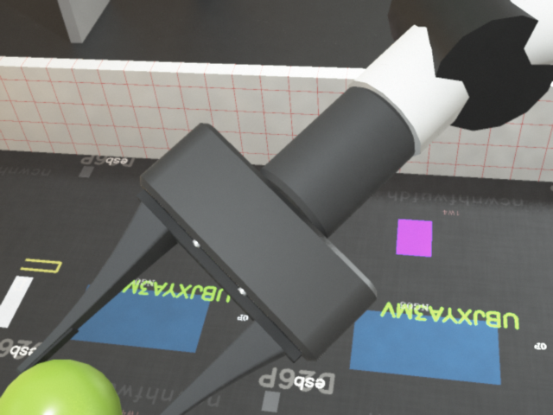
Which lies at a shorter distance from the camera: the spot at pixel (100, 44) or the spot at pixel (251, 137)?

the spot at pixel (251, 137)

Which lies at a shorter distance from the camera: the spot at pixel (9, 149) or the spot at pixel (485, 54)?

the spot at pixel (485, 54)

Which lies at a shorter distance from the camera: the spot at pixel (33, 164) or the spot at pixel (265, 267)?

the spot at pixel (265, 267)

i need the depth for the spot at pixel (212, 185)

36.5cm

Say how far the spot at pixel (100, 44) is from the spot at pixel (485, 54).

235.2cm

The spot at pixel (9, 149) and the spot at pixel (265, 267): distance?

75.3cm

